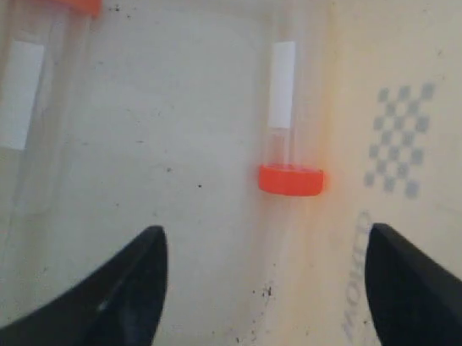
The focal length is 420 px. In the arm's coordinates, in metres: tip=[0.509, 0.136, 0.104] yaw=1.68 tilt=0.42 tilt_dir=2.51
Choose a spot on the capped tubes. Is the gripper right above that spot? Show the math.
Capped tubes: pixel (282, 144)
Spot straight below the gripper: (209, 195)
Gap right in the image ≈ 0.039 m
Gap up in the image ≈ 0.026 m
Image right, in the arm's axes = (cos(yaw), sin(yaw)) = (cos(1.68), sin(1.68)) = (-0.109, 0.994)
Image up, in the arm's axes = (-sin(yaw), cos(yaw)) = (-0.994, -0.109)
Move = gap right × image right + gap up × image up = 0.039 × (-0.109, 0.994) + 0.026 × (-0.994, -0.109) = (-0.030, 0.036) m
New position = tip + move = (0.509, 0.136) + (-0.030, 0.036) = (0.479, 0.172) m
Length of the move = √((-0.030)² + 0.036²) = 0.047 m
Lined up (within 0.02 m)? 0.047 ≥ 0.02, so no
